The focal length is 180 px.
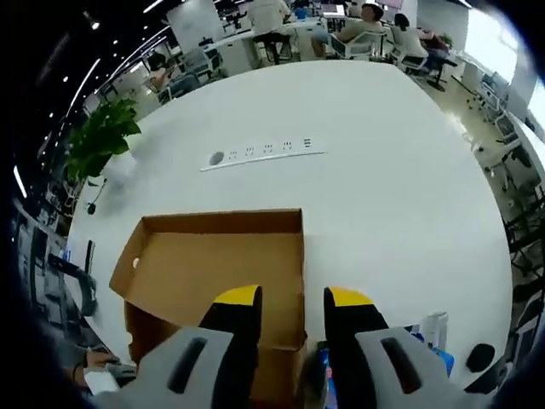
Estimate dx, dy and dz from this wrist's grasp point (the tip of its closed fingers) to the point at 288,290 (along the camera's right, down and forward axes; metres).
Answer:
(-0.010, 0.038, 0.059)

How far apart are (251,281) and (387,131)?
0.41m

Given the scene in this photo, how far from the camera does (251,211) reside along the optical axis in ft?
0.75

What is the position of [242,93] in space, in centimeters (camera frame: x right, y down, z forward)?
(-16.1, -41.4, 53.9)

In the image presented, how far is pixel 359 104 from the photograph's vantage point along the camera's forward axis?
1.330 feet

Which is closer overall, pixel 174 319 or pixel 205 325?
pixel 205 325

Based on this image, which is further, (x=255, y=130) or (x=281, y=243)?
(x=255, y=130)

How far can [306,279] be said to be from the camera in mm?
248

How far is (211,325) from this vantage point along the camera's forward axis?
0.198 ft

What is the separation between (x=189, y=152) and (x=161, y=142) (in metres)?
0.23

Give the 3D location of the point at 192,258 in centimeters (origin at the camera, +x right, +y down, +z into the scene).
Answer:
(-13.9, 7.5, 23.3)

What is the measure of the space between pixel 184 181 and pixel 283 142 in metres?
0.26

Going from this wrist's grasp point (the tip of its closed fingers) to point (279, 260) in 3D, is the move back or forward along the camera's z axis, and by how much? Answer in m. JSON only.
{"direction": "forward", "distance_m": 0.090}

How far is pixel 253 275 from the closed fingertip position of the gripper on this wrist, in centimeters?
9.8

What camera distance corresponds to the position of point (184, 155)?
1.428 feet

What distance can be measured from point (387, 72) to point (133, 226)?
3.490 ft

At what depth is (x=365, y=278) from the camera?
0.23 metres

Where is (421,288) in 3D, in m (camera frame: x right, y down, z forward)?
(0.213, 0.127, 0.202)

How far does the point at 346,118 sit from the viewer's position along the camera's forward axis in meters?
0.39

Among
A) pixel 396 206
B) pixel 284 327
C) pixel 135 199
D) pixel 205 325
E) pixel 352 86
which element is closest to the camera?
pixel 205 325

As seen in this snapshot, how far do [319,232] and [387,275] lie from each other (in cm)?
13.0

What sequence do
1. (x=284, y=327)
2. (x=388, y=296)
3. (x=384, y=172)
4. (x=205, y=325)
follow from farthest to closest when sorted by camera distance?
(x=384, y=172) → (x=388, y=296) → (x=284, y=327) → (x=205, y=325)

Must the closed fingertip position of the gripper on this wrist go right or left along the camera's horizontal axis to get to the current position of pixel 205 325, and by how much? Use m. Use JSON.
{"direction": "left", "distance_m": 0.047}

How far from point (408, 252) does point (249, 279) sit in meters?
0.24

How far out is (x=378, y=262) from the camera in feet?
0.78

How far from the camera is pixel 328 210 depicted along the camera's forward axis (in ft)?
0.95

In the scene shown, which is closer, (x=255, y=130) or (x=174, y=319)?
(x=174, y=319)
